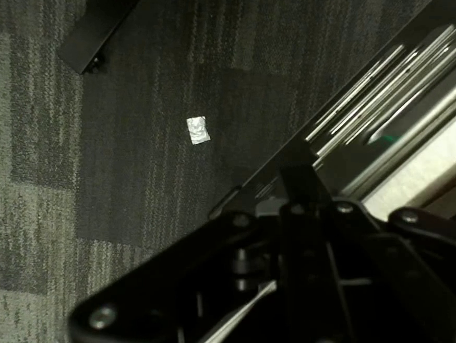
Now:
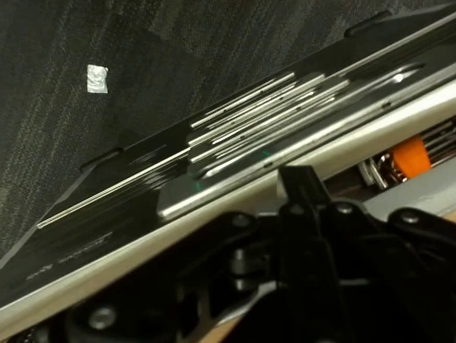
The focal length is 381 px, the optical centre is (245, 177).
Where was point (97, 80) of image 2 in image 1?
[199, 131]
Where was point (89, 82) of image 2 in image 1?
[192, 135]
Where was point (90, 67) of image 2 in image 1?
[189, 121]
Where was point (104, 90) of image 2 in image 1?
[207, 137]
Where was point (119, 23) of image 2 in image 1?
[203, 71]
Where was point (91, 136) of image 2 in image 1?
[207, 184]
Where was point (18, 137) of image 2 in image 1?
[146, 205]
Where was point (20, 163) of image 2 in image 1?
[154, 229]
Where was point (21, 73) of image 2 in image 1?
[134, 147]
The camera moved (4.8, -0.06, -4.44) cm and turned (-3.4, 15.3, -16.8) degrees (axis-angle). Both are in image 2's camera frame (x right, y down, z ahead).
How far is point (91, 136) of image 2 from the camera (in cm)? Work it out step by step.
Same point in image 1: (207, 184)
Lens distortion: small
Without the rotation = (207, 184) rotated by (3.4, -15.3, 16.8) degrees = (103, 134)
Disparity in x = 103 − 91 = 12 px
Pixels from centre = 103 − 245 = -142 px
Depth = (focal length × move right − pixels from centre × move ahead) ÷ disparity = (381 × 4.8 − (-142) × (-4.44)) ÷ 12 = (1828.8 − 630.48) ÷ 12 = 1198.32 ÷ 12 = 99.9 cm
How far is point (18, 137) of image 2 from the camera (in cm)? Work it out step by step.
Same point in image 1: (146, 205)
Lens distortion: small
Without the rotation = (146, 205) rotated by (3.4, -15.3, 16.8) degrees = (27, 135)
Disparity in x = 27 − 18 = 9 px, too small to triangulate
Estimated depth ≈ 97.9 cm
